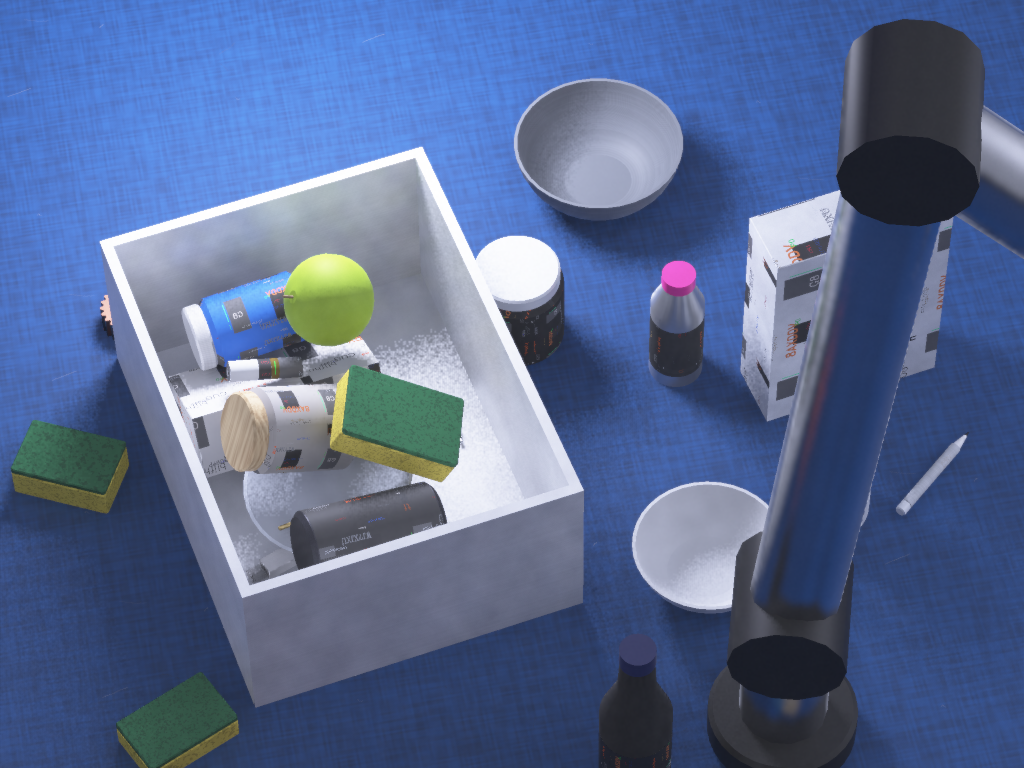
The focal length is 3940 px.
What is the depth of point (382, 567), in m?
3.266
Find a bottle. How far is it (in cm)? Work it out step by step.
Position in the image: (676, 327)
Endpoints: (650, 323), (703, 324)
Apparent span = √((703 − 650)² + (324 − 323)²) = 53 px
Physical span ≈ 4.7 cm
Depth = focal length × physical span ÷ apparent span = 3940 × 4.7 ÷ 53 = 349.4 cm
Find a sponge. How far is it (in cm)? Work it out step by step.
Position in the image: (70, 466)
Endpoints: (17, 453), (122, 479)
Apparent span = √((122 − 17)² + (479 − 453)²) = 108 px
Physical span ≈ 9.5 cm
Depth = focal length × physical span ÷ apparent span = 3940 × 9.5 ÷ 108 = 346.6 cm
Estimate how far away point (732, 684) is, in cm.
333.0
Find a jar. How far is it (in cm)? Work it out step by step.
Position in the image: (240, 323)
Endpoints: (189, 340), (283, 309)
Apparent span = √((283 − 189)² + (340 − 309)²) = 99 px
Physical span ≈ 8.7 cm
Depth = focal length × physical span ÷ apparent span = 3940 × 8.7 ÷ 99 = 346.2 cm
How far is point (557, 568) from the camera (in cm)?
336.5
